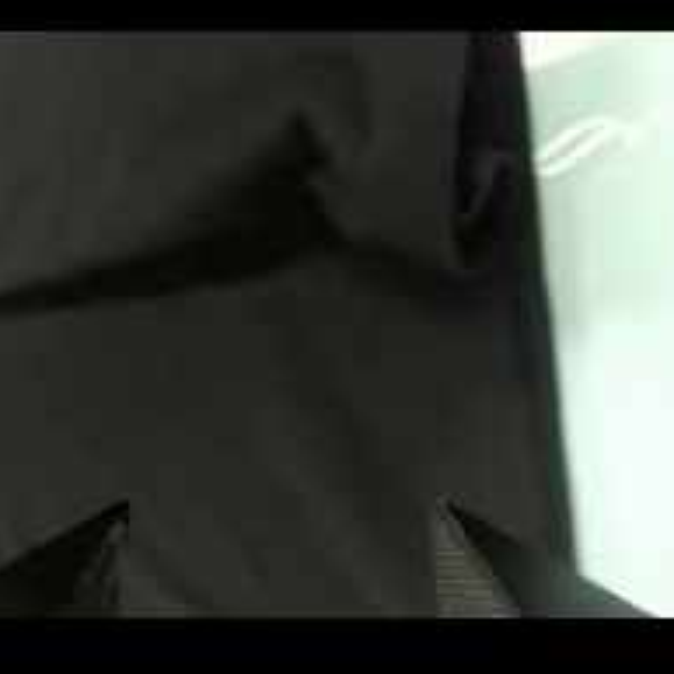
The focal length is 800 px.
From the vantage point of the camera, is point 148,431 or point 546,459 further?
point 148,431

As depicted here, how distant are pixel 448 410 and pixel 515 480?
2.7cm

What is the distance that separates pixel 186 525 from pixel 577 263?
19.6cm

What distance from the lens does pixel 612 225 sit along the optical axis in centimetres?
19.9

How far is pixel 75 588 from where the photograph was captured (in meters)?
0.148

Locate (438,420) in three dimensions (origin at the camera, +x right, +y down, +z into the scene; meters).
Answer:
(0.030, 0.025, 0.243)

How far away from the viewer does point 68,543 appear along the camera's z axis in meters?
0.159

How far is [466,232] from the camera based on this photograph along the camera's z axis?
0.725ft

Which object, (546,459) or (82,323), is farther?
(82,323)

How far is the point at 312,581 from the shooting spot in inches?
11.49

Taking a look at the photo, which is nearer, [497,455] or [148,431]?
[497,455]

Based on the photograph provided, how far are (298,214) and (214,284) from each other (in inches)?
1.86

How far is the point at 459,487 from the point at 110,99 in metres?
0.180

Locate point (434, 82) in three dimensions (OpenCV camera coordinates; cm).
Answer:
(2.5, -6.6, 21.4)

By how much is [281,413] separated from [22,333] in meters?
0.141

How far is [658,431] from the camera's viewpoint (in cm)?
20.6

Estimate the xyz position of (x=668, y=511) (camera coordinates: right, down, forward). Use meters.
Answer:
(0.083, 0.044, 0.209)

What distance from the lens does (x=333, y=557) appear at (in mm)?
282

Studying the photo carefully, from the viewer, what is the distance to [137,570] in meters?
0.344

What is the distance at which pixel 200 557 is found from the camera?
32.4cm

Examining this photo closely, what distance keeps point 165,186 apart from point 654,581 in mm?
195
